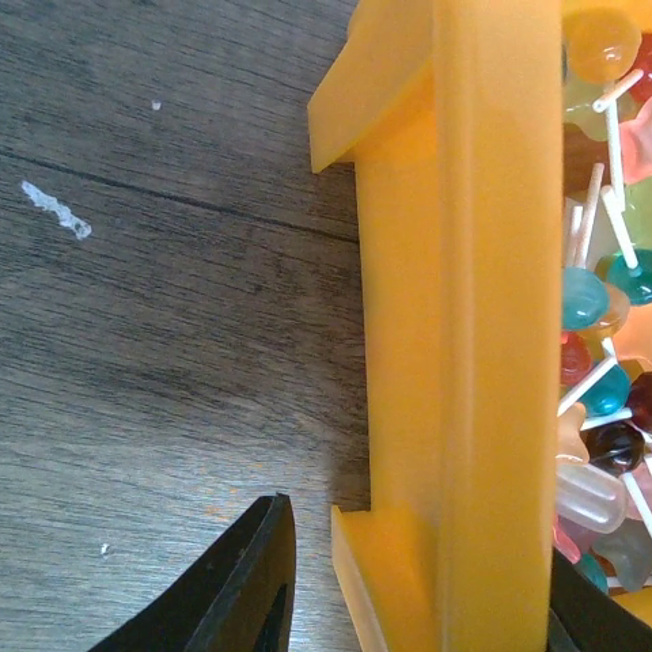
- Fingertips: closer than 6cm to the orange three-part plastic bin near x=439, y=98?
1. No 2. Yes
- 1
